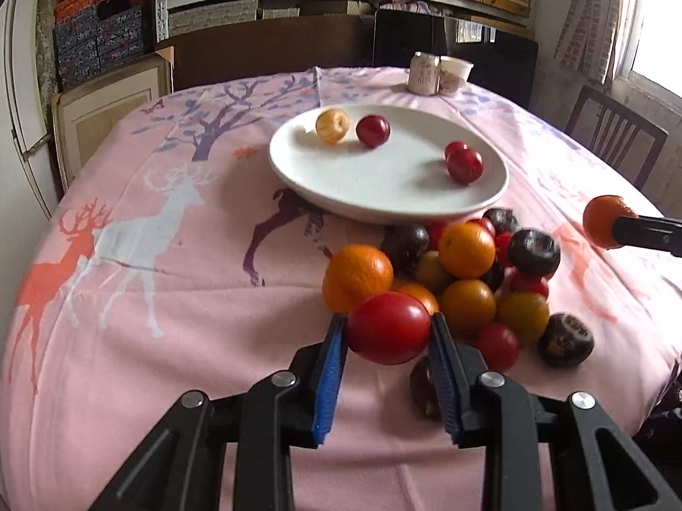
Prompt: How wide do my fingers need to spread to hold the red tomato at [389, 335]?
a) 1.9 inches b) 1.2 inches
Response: b

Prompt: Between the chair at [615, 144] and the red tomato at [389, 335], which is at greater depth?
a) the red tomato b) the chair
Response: b

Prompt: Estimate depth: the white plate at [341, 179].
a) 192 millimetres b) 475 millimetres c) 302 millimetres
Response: c

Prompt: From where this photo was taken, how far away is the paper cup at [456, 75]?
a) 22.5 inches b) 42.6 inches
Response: a

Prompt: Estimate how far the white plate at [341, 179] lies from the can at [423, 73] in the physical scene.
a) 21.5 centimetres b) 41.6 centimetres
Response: b

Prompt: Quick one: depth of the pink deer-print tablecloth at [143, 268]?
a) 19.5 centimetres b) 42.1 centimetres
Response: a

